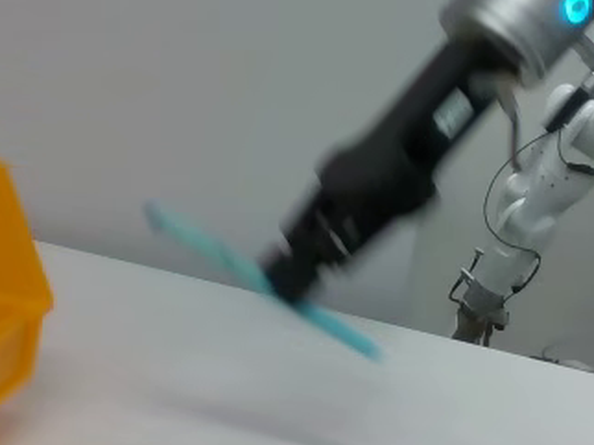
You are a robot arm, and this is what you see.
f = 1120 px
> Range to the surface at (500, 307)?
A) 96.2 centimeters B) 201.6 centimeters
B
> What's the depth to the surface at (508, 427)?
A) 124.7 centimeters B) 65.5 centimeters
B
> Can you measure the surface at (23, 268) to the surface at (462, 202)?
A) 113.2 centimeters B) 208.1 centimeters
B
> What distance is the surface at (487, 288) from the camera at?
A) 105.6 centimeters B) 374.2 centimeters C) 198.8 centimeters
C
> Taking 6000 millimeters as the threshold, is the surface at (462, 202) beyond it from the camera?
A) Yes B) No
B
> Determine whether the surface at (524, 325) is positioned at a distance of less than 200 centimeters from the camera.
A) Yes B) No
B
